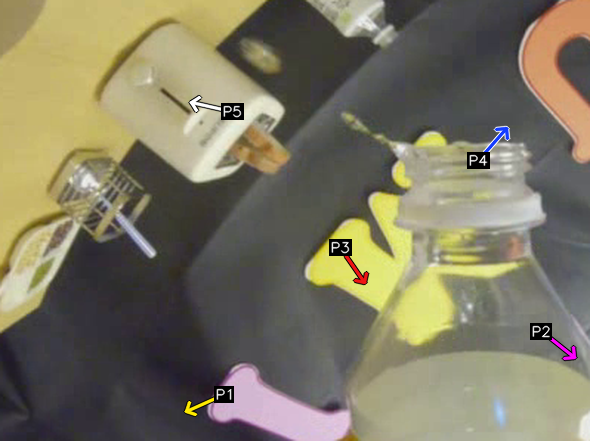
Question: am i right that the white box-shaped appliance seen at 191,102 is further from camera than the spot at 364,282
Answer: nope

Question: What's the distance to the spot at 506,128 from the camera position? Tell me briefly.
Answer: 757 mm, roughly.

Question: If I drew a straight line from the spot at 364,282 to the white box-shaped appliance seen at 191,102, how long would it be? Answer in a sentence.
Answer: I'd say 522 mm.

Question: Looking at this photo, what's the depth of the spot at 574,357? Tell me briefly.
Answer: About 84 mm.

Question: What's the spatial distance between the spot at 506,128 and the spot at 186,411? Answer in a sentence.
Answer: It's about 917 mm.

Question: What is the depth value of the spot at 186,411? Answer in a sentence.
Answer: I'd say 941 mm.

